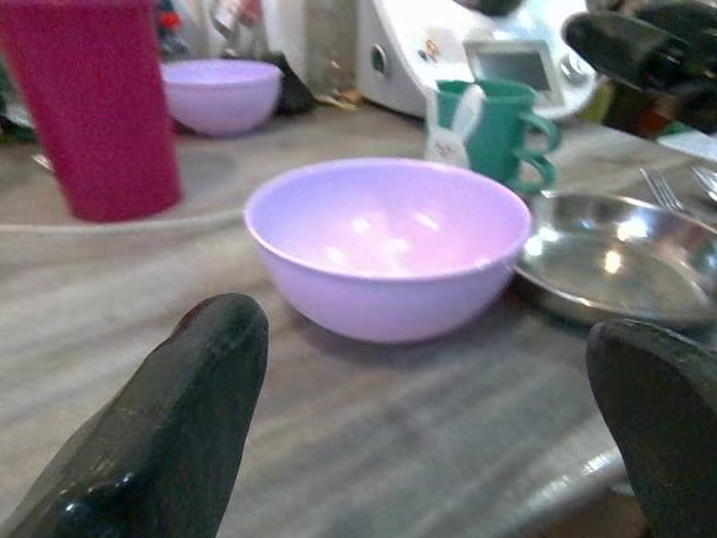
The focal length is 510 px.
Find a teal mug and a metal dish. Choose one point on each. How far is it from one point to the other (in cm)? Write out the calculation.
Teal mug: at (484, 135), depth ≈ 35.5 cm
Metal dish: at (603, 257), depth ≈ 33.5 cm
Difference in the image plane ≈ 11.6 cm
Depth difference = 35.5 − 33.5 = 2.0 cm
Distance = √(difference in the image plane² + depth difference²) = √(11.6² + 2.0²) = 11.8 cm
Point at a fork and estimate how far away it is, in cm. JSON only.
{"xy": [663, 192], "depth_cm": 45.5}
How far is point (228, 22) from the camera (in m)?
0.627
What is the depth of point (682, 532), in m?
0.073
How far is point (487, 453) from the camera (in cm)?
20.7
